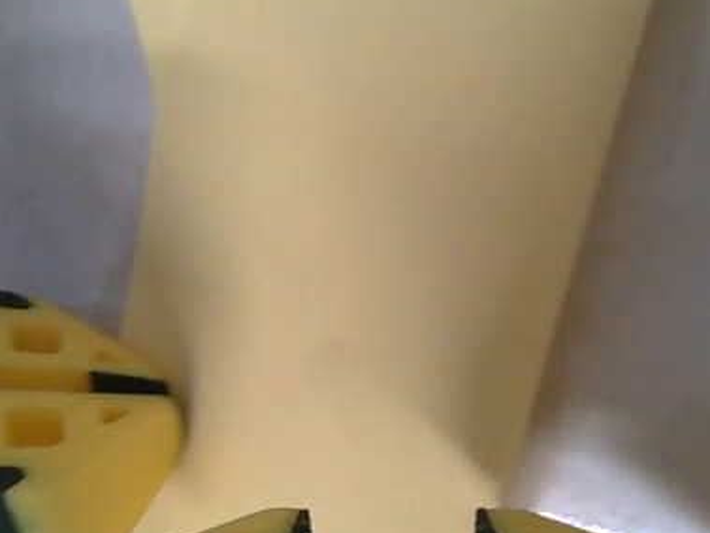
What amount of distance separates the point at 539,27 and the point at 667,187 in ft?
0.094

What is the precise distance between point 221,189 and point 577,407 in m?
0.077

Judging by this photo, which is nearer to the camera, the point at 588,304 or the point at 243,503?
the point at 588,304

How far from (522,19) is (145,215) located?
0.295ft

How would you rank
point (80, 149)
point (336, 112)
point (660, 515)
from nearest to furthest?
point (660, 515) → point (336, 112) → point (80, 149)

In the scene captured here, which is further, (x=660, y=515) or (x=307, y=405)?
(x=307, y=405)

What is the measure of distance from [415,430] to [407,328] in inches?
0.69

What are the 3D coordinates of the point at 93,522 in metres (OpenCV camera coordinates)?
(-0.046, 0.045, 0.132)

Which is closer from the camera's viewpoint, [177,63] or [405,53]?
[405,53]

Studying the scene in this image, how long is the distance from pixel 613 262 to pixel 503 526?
40 millimetres

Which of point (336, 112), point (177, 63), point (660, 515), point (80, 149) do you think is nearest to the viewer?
point (660, 515)

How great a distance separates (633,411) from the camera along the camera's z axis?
4.01 inches

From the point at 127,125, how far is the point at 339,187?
2.24 inches

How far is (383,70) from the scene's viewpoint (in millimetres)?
118

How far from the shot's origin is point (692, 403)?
0.097m

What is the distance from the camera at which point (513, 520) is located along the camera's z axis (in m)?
0.083

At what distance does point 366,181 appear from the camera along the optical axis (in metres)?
0.123

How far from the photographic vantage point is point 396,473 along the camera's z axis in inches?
5.05

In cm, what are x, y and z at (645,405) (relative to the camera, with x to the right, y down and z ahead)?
(4.0, 1.9, 10.1)

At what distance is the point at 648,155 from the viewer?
0.096 m

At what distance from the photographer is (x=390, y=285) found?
0.404 ft

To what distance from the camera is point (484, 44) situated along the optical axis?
107 mm

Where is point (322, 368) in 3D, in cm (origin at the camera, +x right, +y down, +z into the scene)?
(-0.6, 1.8, 13.5)
